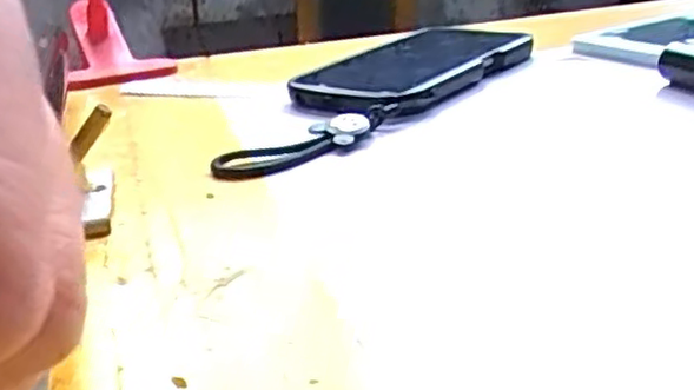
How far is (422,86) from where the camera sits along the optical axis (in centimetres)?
40.6

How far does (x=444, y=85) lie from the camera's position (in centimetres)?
42.1

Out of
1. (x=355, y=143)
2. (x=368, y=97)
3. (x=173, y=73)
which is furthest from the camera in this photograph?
(x=173, y=73)

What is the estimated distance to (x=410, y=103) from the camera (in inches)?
15.69

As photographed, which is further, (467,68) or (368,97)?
(467,68)

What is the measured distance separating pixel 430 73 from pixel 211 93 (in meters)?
0.14

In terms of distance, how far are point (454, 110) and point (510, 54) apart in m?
0.08

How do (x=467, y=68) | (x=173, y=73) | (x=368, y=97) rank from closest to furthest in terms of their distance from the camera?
(x=368, y=97) → (x=467, y=68) → (x=173, y=73)

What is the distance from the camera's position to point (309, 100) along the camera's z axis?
1.392 feet

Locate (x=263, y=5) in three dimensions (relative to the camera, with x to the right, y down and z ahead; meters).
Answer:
(-0.155, -0.353, 1.500)

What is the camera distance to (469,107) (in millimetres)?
441

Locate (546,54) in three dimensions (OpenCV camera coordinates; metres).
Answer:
(0.126, -0.089, 0.511)

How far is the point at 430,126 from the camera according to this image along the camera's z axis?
40.9 centimetres

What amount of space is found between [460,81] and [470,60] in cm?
2.0

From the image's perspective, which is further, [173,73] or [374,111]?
[173,73]

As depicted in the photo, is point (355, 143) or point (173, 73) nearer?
point (355, 143)

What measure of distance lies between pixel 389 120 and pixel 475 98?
2.99 inches

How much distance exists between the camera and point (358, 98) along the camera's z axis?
39.9 centimetres

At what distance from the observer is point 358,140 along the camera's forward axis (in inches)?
14.36

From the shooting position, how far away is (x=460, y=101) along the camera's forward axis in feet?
1.41

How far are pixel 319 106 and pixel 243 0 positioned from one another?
3.580 ft

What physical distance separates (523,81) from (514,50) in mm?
21

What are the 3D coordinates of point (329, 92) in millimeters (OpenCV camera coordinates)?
(-9, -53, 419)
